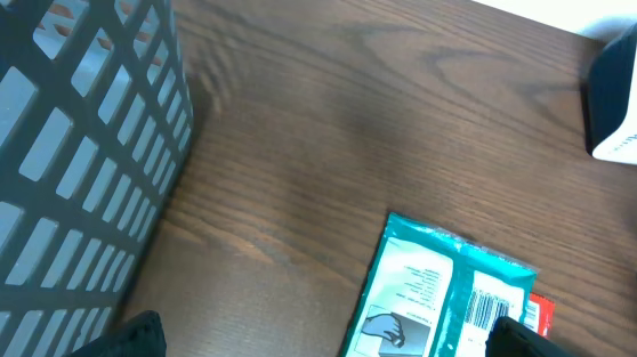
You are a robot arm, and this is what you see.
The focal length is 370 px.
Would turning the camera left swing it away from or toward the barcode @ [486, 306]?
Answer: Away from
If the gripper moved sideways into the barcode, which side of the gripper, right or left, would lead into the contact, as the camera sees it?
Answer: Right
